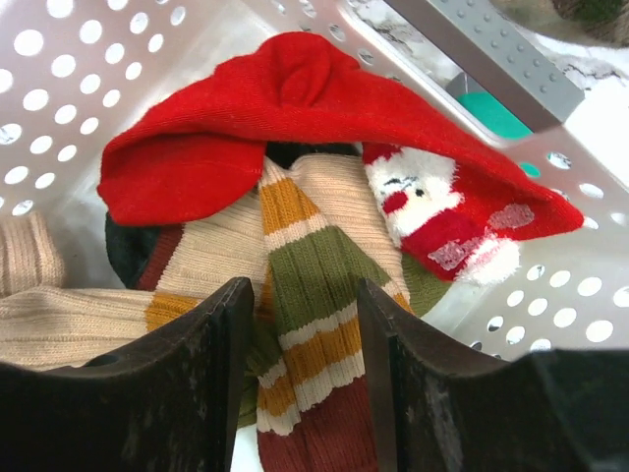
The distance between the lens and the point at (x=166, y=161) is 15 cm.
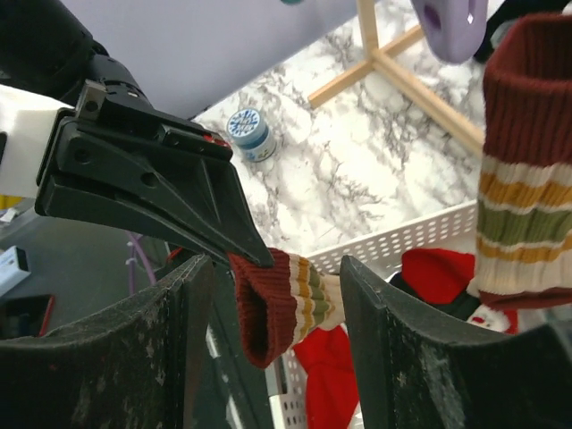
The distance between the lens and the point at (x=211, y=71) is 73 cm.
